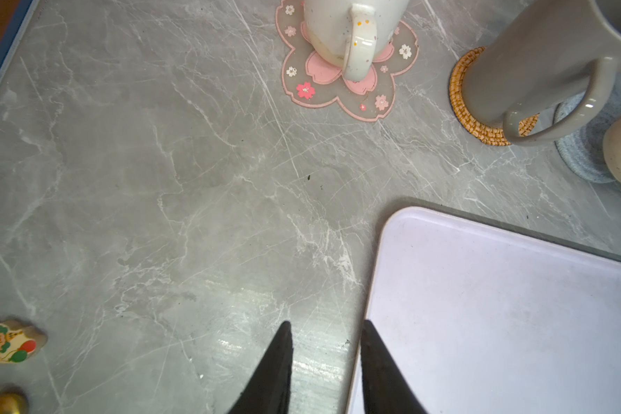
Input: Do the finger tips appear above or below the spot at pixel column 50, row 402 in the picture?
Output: Above.
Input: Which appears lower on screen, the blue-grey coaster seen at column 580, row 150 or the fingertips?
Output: The fingertips.
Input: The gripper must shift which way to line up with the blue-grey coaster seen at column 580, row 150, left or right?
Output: Right.
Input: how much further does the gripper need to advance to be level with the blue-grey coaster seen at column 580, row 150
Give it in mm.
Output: About 193 millimetres.
